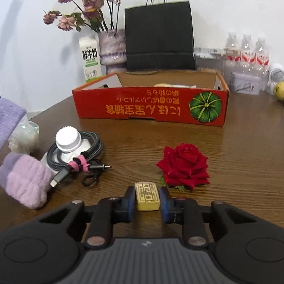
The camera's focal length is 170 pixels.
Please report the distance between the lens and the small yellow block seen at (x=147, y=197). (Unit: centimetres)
~15.4 cm
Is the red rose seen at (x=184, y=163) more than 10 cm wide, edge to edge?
No
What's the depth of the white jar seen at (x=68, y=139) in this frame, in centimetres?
~23.8 cm
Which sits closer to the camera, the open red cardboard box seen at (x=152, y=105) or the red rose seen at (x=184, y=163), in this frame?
The red rose
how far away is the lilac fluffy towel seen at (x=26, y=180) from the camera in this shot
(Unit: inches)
~6.1 in
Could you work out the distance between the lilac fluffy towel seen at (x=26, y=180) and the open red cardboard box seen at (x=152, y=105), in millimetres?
~246 mm
